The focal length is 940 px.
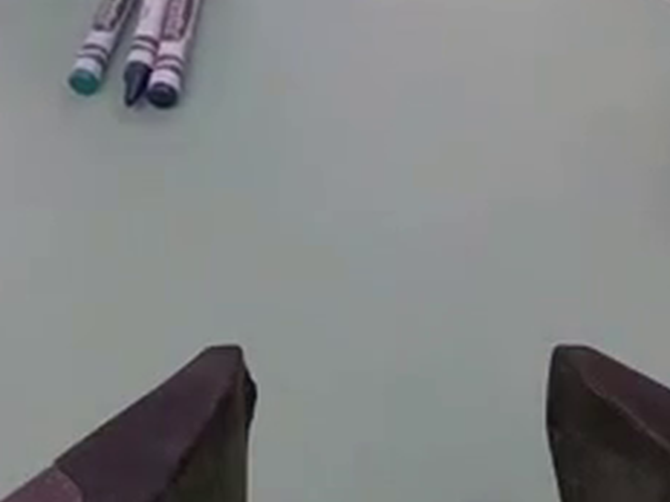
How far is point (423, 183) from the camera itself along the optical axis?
240 mm

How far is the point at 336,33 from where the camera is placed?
0.284 metres

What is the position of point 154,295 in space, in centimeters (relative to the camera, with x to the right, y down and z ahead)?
(-4.4, 1.1, 22.9)

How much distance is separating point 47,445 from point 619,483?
0.150 m

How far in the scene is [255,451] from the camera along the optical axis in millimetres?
197

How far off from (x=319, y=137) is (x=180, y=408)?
6.87 inches

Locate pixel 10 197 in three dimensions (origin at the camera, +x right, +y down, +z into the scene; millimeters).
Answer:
(-91, -15, 259)

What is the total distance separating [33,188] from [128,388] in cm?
7.8

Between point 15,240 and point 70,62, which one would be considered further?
point 70,62

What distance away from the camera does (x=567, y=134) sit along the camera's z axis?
0.243 meters

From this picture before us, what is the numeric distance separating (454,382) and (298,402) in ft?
0.111

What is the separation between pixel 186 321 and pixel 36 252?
5.1 cm

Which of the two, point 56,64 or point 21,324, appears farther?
point 56,64

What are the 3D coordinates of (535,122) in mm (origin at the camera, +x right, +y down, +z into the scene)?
(53, -34, 247)

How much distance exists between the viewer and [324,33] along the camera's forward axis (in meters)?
0.285

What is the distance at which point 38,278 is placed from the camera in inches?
9.36

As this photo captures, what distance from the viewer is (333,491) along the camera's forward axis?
7.43 inches

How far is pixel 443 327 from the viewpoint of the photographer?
21.1 cm

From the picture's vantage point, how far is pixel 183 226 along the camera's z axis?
9.55 inches

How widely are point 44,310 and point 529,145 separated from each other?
0.426ft

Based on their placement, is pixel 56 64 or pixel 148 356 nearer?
pixel 148 356
